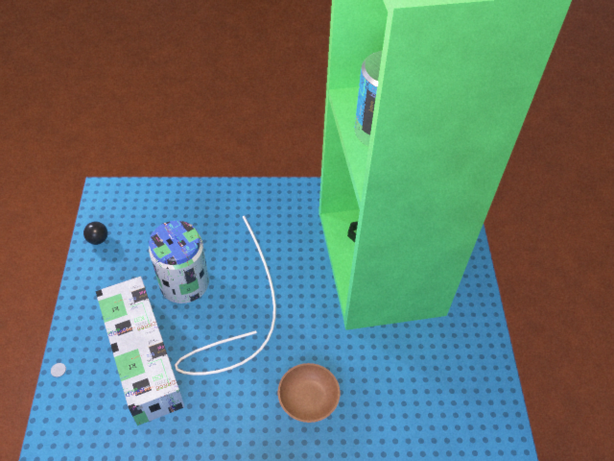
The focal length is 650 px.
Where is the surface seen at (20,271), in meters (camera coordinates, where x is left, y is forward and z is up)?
(0.837, 1.909, -0.119)

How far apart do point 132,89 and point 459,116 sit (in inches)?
75.50

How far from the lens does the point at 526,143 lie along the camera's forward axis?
7.449 ft

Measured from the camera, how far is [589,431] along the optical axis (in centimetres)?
166.2

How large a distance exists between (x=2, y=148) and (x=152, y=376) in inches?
62.76

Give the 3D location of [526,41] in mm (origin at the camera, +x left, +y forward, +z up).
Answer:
(-208, 621, 179)

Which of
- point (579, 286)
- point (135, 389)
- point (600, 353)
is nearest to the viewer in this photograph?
point (135, 389)

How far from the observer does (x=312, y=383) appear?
0.975 metres

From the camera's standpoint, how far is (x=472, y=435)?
0.938 meters

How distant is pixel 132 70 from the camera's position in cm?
245.0

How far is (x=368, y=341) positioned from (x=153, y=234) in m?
0.371

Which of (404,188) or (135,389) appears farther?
(135,389)

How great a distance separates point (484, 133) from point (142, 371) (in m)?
0.560

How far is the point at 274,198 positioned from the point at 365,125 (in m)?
0.391

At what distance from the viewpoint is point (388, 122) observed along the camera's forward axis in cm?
67.6

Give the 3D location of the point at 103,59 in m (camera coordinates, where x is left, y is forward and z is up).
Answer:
(0.776, 2.486, 0.652)

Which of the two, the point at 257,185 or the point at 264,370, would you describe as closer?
the point at 264,370

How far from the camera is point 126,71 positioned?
8.025 feet

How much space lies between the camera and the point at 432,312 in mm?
1037

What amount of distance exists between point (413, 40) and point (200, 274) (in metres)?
0.550

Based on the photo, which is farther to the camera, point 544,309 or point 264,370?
point 544,309

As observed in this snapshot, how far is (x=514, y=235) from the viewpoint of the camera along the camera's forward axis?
2029 millimetres

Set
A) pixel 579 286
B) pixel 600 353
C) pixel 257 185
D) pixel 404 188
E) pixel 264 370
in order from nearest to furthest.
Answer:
pixel 404 188, pixel 264 370, pixel 257 185, pixel 600 353, pixel 579 286
